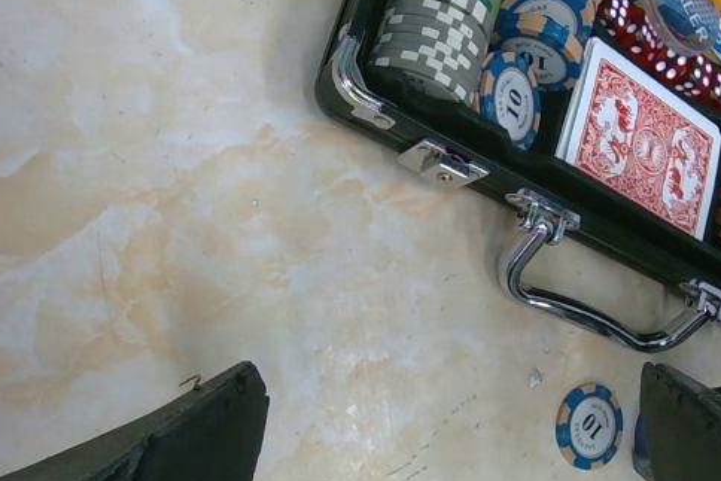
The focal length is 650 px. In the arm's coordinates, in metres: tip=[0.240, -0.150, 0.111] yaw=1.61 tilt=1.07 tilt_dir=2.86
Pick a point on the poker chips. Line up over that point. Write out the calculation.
Poker chips: pixel (450, 14)
Where the gripper would land: (316, 376)
Error right in the picture ≈ 0.026 m
Error up in the picture ≈ 0.122 m
Picture right, in the arm's axes = (cos(yaw), sin(yaw)) = (cos(1.61), sin(1.61)) = (-0.039, 0.999)
Picture up, in the arm's axes = (-sin(yaw), cos(yaw)) = (-0.999, -0.039)
Move = error right × picture right + error up × picture up = 0.026 × (-0.039, 0.999) + 0.122 × (-0.999, -0.039) = (-0.123, 0.021) m
New position = tip + move = (0.240, -0.150) + (-0.123, 0.021) = (0.117, -0.129) m
Length of the move = √((-0.123)² + 0.021²) = 0.125 m
Already lined up (within 0.02 m)? 0.125 ≥ 0.02, so no
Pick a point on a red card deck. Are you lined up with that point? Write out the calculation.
Red card deck: pixel (641, 139)
Where the gripper would land: (316, 376)
Error right in the picture ≈ 0.134 m
Error up in the picture ≈ 0.105 m
Picture right, in the arm's axes = (cos(yaw), sin(yaw)) = (cos(1.61), sin(1.61)) = (-0.039, 0.999)
Picture up, in the arm's axes = (-sin(yaw), cos(yaw)) = (-0.999, -0.039)
Move = error right × picture right + error up × picture up = 0.134 × (-0.039, 0.999) + 0.105 × (-0.999, -0.039) = (-0.110, 0.130) m
New position = tip + move = (0.240, -0.150) + (-0.110, 0.130) = (0.130, -0.020) m
Length of the move = √((-0.110)² + 0.130²) = 0.170 m
Lined up (within 0.02 m)? 0.170 ≥ 0.02, so no
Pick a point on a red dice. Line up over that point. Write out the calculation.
Red dice: pixel (651, 60)
Where the gripper would land: (316, 376)
Error right in the picture ≈ 0.147 m
Error up in the picture ≈ 0.147 m
Picture right, in the arm's axes = (cos(yaw), sin(yaw)) = (cos(1.61), sin(1.61)) = (-0.039, 0.999)
Picture up, in the arm's axes = (-sin(yaw), cos(yaw)) = (-0.999, -0.039)
Move = error right × picture right + error up × picture up = 0.147 × (-0.039, 0.999) + 0.147 × (-0.999, -0.039) = (-0.153, 0.141) m
New position = tip + move = (0.240, -0.150) + (-0.153, 0.141) = (0.087, -0.009) m
Length of the move = √((-0.153)² + 0.141²) = 0.208 m
Already lined up (within 0.02 m)? 0.208 ≥ 0.02, so no
